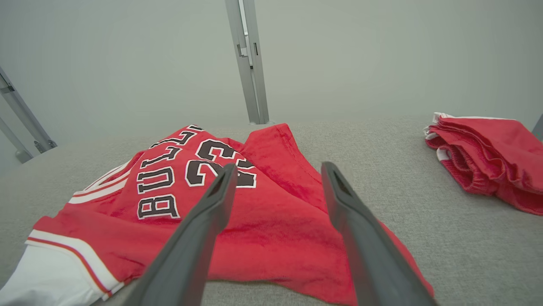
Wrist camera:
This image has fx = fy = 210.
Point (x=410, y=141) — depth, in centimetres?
Approximately 33.3 centimetres.
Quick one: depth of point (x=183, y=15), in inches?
24.1 inches, roughly.
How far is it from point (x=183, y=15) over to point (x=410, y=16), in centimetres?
Approximately 64.2 centimetres.
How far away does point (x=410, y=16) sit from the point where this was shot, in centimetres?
Looks like 55.3 centimetres.
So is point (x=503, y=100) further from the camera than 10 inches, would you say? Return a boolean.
true
